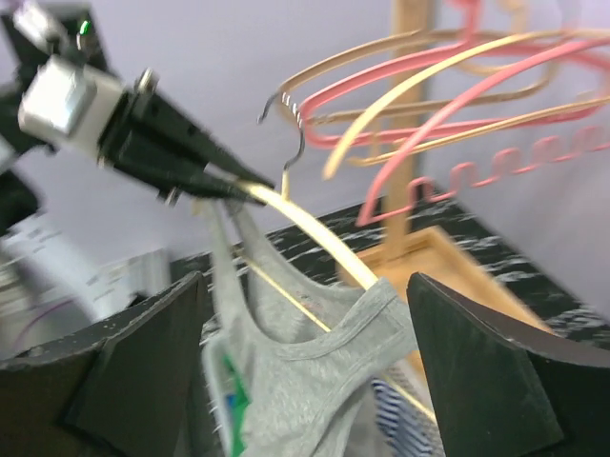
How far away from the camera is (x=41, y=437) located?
0.062 meters

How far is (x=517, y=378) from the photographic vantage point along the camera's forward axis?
71 millimetres

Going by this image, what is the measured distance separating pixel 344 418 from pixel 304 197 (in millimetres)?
724

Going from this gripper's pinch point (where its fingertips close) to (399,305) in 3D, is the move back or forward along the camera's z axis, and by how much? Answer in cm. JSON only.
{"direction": "forward", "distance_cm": 7.7}

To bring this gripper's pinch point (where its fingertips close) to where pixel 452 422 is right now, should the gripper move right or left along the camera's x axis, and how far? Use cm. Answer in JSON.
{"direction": "right", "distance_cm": 4.2}

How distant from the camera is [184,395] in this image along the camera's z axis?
0.124 metres

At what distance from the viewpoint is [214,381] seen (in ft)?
1.785

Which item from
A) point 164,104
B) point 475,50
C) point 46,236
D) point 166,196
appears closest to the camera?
point 164,104

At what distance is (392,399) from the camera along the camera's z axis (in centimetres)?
49.1

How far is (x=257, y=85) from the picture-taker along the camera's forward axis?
798 mm

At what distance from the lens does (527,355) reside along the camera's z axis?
68 mm

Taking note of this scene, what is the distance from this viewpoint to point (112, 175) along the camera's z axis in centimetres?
80.1

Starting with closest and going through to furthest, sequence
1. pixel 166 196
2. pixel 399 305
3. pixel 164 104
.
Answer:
pixel 399 305 → pixel 164 104 → pixel 166 196

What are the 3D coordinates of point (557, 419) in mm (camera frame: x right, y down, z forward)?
(41, 31, 61)

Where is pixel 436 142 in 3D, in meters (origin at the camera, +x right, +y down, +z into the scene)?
(0.151, -0.108, 0.443)

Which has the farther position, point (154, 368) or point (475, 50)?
point (475, 50)

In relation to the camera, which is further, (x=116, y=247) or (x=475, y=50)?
(x=116, y=247)

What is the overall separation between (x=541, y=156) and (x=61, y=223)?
3.274 ft

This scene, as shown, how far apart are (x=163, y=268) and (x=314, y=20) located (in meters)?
0.648

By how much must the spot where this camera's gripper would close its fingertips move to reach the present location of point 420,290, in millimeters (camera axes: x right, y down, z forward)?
(42, 1, -17)

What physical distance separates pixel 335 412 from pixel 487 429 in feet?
0.812

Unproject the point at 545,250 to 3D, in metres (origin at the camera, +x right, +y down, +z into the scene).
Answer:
(0.480, 0.037, 0.748)

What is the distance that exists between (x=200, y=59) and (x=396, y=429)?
0.726 m

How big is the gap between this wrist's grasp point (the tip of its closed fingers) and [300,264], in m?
0.710

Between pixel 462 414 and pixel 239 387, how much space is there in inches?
19.40

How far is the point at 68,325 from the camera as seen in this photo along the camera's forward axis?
787 millimetres

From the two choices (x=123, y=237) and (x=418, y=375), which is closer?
(x=418, y=375)
